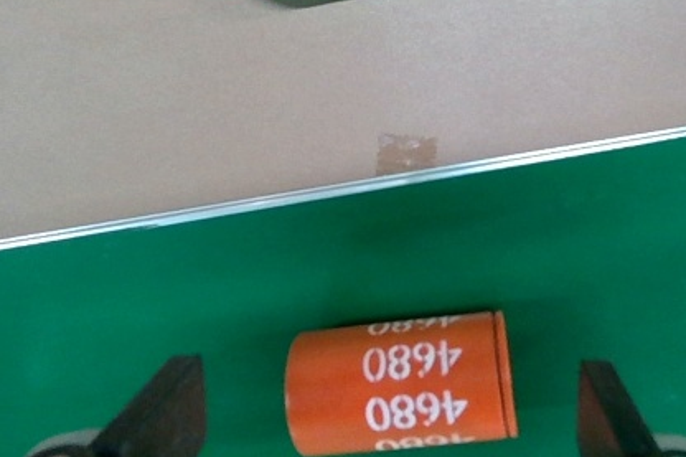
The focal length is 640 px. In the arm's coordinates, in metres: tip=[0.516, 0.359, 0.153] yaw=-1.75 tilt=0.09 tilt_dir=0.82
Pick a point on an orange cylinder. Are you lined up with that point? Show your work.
Orange cylinder: at (401, 383)
Spot straight below the gripper: (427, 277)
Error right in the picture ≈ -0.006 m
Error up in the picture ≈ -0.028 m
Picture right, in the arm's axes = (cos(yaw), sin(yaw)) = (cos(-1.75), sin(-1.75)) = (-0.178, -0.984)
Picture up, in the arm's axes = (-sin(yaw), cos(yaw)) = (0.984, -0.178)
Move = error right · picture right + error up · picture up = -0.006 · (-0.178, -0.984) + (-0.028) · (0.984, -0.178) = (-0.026, 0.011) m
Goal = tip + move = (0.516, 0.359) + (-0.026, 0.011) = (0.490, 0.370) m
Distance to move = √((-0.026)² + 0.011²) = 0.028 m
Lined up (within 0.02 m)? 0.028 ≥ 0.02, so no
